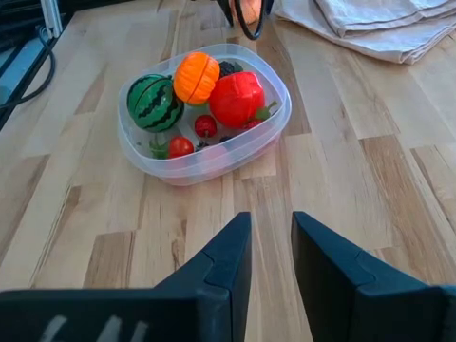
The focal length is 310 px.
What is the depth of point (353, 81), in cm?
36.9
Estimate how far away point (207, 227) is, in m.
0.269
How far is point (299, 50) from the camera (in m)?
0.424
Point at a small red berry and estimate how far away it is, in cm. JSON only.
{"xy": [205, 126], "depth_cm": 31.5}
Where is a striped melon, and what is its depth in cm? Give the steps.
Pixel: (155, 104)
Edges: (141, 77), (166, 129)
Size in the image = √((166 − 141)² + (129 − 77)²) = 58 px
Real size ≈ 5.8 cm
Distance from the camera = focal length × real size ÷ size in the image = 310 × 5.8 ÷ 58 = 31.0 cm
